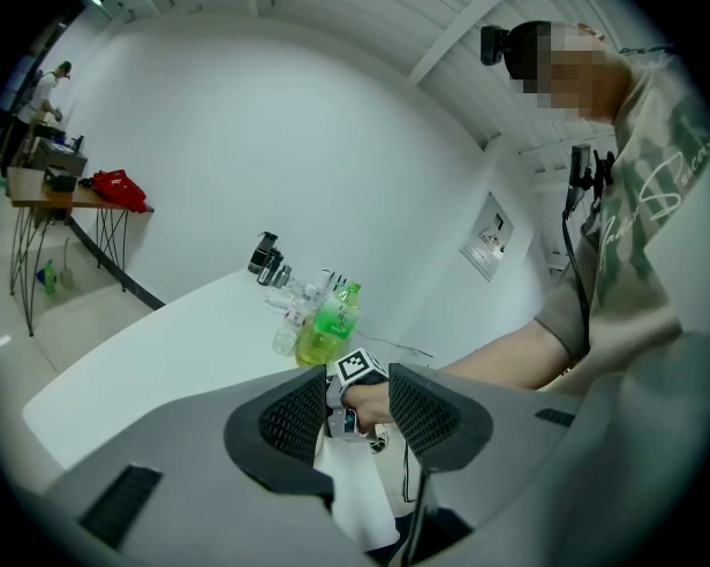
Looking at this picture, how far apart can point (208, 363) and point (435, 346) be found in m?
1.46

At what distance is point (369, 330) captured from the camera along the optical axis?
4.488 ft

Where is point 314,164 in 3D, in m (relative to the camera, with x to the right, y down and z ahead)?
(-0.270, -0.784, 0.997)

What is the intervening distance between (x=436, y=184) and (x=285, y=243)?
1.22 meters

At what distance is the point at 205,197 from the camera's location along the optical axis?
0.89 meters

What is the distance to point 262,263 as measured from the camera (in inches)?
35.81

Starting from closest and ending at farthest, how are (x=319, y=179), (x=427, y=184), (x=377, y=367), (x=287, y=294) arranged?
1. (x=377, y=367)
2. (x=287, y=294)
3. (x=319, y=179)
4. (x=427, y=184)

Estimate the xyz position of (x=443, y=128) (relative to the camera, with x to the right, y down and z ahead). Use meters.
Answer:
(0.744, -1.317, 1.084)

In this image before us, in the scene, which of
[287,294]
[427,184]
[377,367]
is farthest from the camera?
[427,184]

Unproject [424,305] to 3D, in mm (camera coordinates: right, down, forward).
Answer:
(497, 161, 1188)

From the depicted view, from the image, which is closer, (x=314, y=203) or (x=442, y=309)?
(x=314, y=203)

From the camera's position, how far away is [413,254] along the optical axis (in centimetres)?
128.6

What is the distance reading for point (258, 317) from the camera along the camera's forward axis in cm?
59.1

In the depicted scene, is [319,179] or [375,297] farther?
[375,297]

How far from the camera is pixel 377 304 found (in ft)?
4.36

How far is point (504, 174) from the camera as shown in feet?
3.53

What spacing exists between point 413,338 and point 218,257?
4.954 feet

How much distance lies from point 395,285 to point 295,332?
3.208 ft

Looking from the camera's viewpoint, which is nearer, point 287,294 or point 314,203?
point 287,294

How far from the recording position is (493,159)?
1.06 meters

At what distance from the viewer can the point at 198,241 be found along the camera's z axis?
94.8 cm

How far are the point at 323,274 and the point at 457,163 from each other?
4.748 feet

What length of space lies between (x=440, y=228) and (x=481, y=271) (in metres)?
0.48
